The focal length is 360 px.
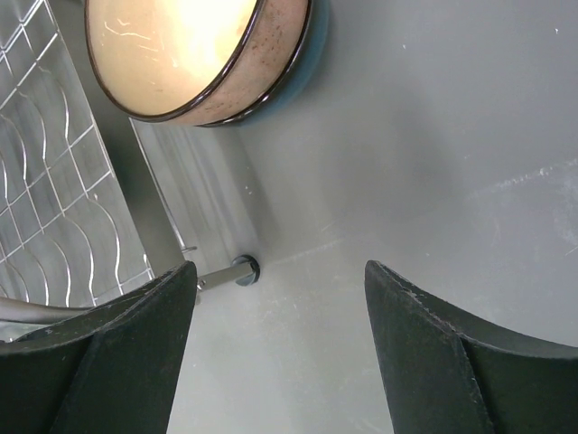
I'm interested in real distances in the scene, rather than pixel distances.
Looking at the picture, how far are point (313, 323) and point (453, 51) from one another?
19.3 centimetres

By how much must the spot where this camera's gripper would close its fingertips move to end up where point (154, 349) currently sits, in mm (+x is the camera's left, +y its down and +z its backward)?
(35, 17, 48)

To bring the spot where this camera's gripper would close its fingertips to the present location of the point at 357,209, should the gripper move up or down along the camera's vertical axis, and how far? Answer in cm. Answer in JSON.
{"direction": "up", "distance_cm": 2.7}

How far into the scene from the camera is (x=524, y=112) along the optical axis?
18.5 cm

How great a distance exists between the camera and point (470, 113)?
196mm

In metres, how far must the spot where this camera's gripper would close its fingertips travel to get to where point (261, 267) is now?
0.122

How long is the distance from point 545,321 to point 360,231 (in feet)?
0.365

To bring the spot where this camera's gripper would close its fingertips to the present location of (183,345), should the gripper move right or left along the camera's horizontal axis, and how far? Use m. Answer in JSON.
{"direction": "left", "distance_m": 0.035}

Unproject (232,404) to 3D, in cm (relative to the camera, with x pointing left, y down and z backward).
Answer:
(4.7, 15.5, -29.5)

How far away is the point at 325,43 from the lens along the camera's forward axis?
23.0 centimetres

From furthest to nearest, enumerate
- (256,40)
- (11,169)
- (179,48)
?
1. (11,169)
2. (179,48)
3. (256,40)

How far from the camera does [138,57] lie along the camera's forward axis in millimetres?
197

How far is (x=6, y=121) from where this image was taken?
1.210 feet

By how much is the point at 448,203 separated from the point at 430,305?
4.98 inches

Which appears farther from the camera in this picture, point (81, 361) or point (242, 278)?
point (242, 278)

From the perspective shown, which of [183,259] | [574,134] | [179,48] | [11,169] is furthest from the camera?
[11,169]

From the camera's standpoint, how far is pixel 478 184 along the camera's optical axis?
198 millimetres

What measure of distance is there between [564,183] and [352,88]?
0.422 ft

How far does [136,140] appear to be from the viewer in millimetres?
241

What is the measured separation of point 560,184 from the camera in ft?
0.592

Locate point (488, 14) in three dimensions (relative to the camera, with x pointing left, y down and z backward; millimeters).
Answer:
(-107, -110, -188)

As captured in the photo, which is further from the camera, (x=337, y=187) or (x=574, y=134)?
(x=337, y=187)

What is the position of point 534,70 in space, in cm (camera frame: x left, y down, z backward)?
(-12.7, -7.7, -18.1)

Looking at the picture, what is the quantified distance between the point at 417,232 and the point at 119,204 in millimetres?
270

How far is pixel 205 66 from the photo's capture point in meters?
0.213

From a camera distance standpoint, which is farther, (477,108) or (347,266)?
(347,266)

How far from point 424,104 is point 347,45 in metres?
0.063
